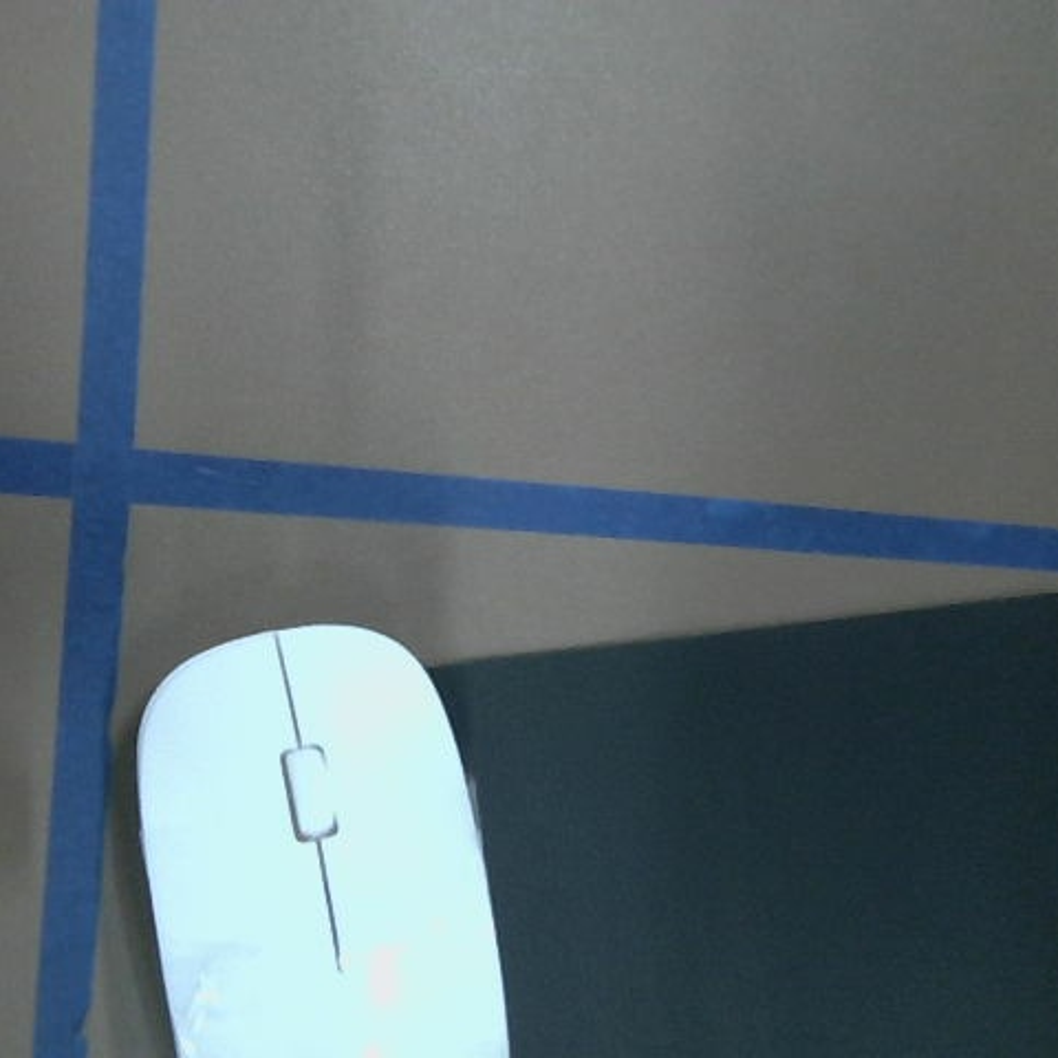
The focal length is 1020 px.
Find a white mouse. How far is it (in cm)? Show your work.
Position in the image: (325, 920)
Endpoints: (150, 879), (475, 831)
Size in pixels = sqrt((475 - 150)^2 + (879 - 831)^2) = 329 px
Real size ≈ 5.6 cm
Distance from the camera = focal length * real size / size in pixels = 1020 * 5.6 / 329 = 17.4 cm
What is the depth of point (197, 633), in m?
0.19
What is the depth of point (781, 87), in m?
0.21
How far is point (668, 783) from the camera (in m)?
0.22
